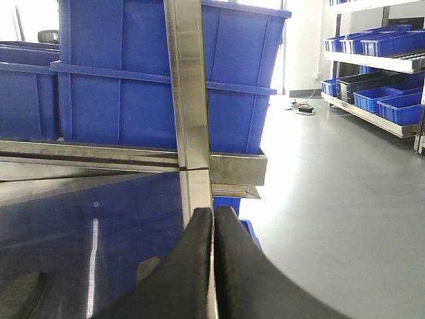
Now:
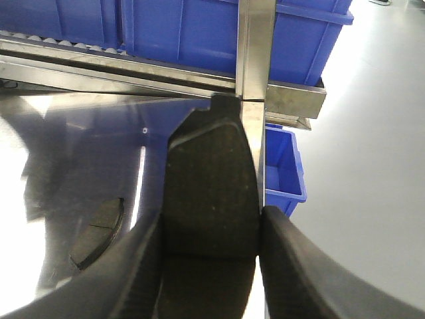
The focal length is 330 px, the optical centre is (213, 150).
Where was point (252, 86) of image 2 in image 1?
[194, 155]
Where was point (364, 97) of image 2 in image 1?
[311, 189]
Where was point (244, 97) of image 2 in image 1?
[188, 167]
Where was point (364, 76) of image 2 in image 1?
[306, 171]
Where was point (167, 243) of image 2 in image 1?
on the gripper
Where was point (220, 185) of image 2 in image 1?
moved
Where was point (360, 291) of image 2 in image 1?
on the gripper
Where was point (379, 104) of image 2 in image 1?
[325, 193]
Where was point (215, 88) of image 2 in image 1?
[158, 164]
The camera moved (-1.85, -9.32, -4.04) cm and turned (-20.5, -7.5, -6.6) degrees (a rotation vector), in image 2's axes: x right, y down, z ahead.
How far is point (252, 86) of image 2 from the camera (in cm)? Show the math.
Same point in image 1: (194, 155)
Lens distortion: small
Without the rotation = (194, 155) rotated by (20.5, 7.5, 6.6) degrees = (245, 33)
Parallax in y = 33 - 86 = -53 px
Pixels from centre = 33 - 150 = -117 px
Depth = (focal length * move down - pixels from centre * move ahead) / parallax = (330 * (-9.32) - (-117) * (-4.04)) / (-53) = (-3075.6 - 472.68) / (-53) = -3548.28 / (-53) = 66.9 cm
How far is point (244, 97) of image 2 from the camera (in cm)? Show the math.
Same point in image 1: (188, 167)
Lens distortion: small
Without the rotation = (188, 167) rotated by (20.5, 7.5, 6.6) degrees = (237, 45)
Parallax in y = 45 - 97 = -52 px
Pixels from centre = 45 - 150 = -105 px
Depth = (focal length * move down - pixels from centre * move ahead) / parallax = (330 * (-9.32) - (-105) * (-4.04)) / (-52) = (-3075.6 - 424.2) / (-52) = -3499.8 / (-52) = 67.3 cm
